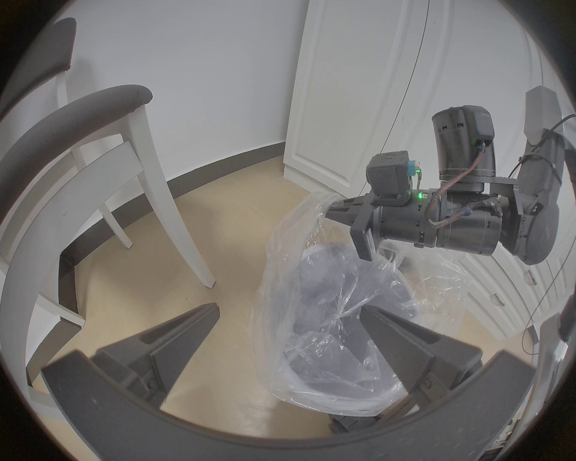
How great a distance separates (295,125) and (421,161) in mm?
496

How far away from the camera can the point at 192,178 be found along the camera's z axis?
607 millimetres

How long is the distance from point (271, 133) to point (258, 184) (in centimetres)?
34.4

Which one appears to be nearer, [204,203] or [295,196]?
[204,203]

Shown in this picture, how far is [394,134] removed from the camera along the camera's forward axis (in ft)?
1.196

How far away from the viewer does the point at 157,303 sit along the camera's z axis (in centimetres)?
32.4

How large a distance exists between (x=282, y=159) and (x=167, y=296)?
3.092 ft

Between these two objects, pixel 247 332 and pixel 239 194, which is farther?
pixel 239 194

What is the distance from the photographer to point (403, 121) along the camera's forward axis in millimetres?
325

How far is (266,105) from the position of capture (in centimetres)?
64.8

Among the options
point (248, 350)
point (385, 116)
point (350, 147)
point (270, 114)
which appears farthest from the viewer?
point (270, 114)

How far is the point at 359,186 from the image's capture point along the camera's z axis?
54.5cm

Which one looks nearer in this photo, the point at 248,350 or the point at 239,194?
the point at 248,350

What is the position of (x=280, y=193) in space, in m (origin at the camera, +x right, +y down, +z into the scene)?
(-0.033, -0.177, 0.708)

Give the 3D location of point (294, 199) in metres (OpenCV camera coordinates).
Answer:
(0.035, -0.144, 0.692)

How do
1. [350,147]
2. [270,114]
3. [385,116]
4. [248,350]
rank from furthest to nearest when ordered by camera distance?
[270,114] → [350,147] → [385,116] → [248,350]

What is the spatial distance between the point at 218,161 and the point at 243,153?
15.3 centimetres

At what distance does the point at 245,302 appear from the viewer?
38.0cm

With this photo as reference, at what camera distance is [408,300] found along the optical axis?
19.4 centimetres

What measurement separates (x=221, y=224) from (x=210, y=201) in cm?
15.0

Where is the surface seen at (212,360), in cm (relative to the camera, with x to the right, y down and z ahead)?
(-17.4, 30.0, 27.2)

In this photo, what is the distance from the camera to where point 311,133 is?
0.550 m

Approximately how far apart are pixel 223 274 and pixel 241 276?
2.07 inches
